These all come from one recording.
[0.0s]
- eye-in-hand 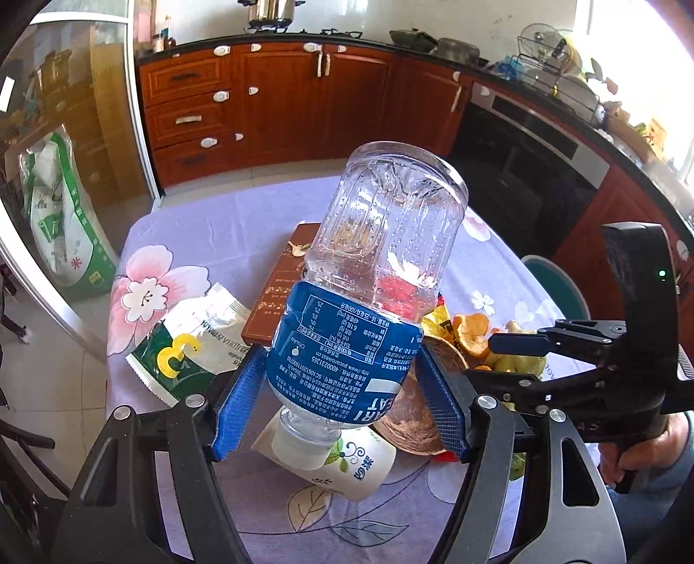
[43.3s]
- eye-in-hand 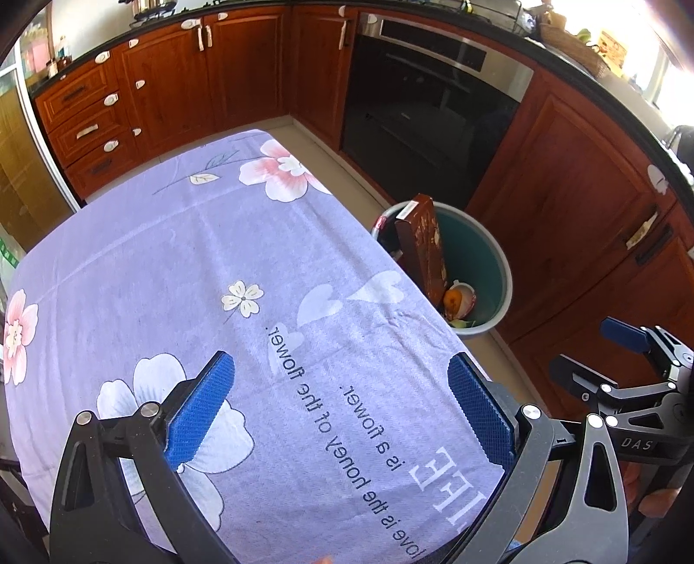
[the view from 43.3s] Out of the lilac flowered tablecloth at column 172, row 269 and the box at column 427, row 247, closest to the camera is the lilac flowered tablecloth.
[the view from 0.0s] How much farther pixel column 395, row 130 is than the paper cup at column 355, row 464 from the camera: 110 cm.
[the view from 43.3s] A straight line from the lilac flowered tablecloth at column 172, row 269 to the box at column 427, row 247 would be 34 cm long.
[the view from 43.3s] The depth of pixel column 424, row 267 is 37 cm.
